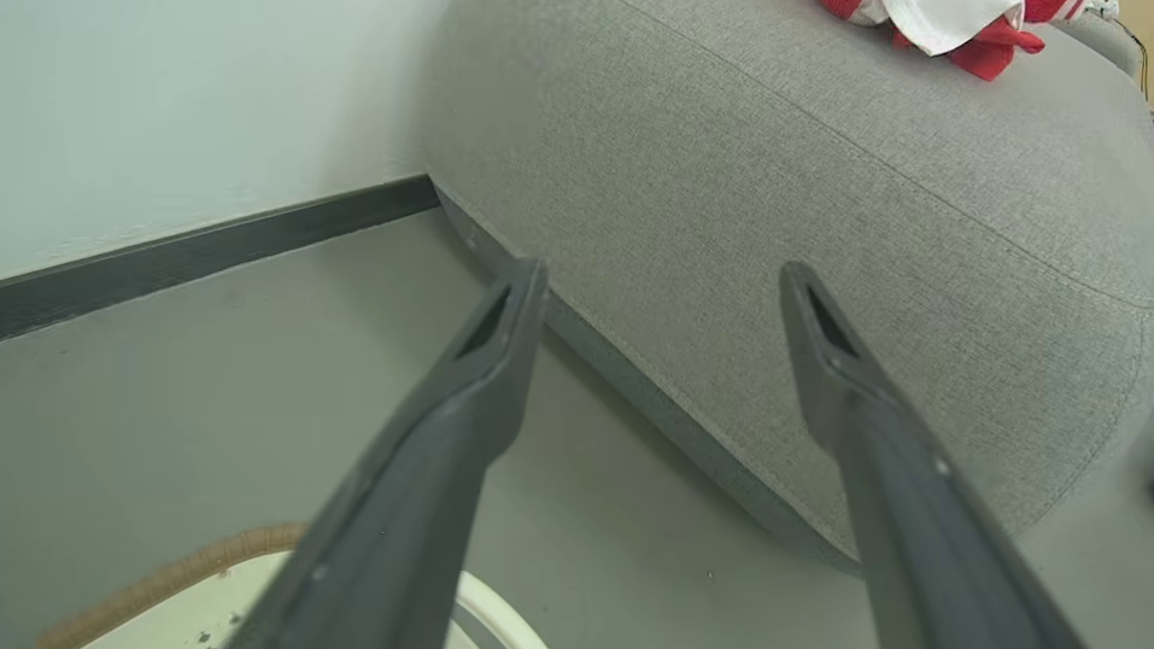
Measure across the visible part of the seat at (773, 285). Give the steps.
True size ≈ 33.0 cm
Endpoints: (714, 479), (853, 29)
Size in pixels = √((853 − 714)² + (479 − 29)²) = 471 px
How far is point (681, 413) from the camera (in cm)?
41.7
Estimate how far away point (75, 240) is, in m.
0.396
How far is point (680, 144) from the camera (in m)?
0.358
